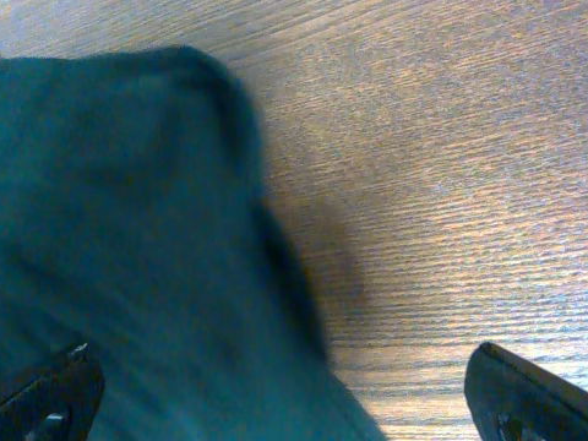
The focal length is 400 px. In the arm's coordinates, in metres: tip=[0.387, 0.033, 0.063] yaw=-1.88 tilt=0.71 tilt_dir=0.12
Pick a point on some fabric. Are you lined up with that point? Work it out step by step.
Fabric: at (85, 227)
Spot straight below the gripper: (342, 339)
Offset right in the image ~ -0.141 m
Offset up in the image ~ 0.055 m
Image right, in the arm's axes = (cos(yaw), sin(yaw)) = (cos(-1.88), sin(-1.88)) = (-0.304, -0.953)
Image up, in the arm's axes = (-sin(yaw), cos(yaw)) = (0.953, -0.304)
Move = offset right * image right + offset up * image up = -0.141 * (-0.304, -0.953) + 0.055 * (0.953, -0.304) = (0.095, 0.118) m
New position = tip + move = (0.387, 0.033) + (0.095, 0.118) = (0.482, 0.151) m
Distance to move = sqrt(0.095**2 + 0.118**2) = 0.151 m
Lined up (within 0.02 m)? 0.151 >= 0.02, so no
